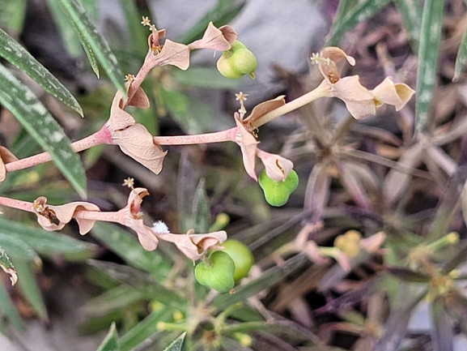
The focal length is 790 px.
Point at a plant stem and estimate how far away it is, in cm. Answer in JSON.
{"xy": [74, 146], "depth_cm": 7.4}
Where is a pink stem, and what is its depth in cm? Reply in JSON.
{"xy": [197, 138], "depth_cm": 7.1}
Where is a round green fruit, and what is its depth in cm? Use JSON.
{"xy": [216, 272], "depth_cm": 7.8}
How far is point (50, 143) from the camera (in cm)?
7.2
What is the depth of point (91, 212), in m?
0.075
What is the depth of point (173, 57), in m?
0.072
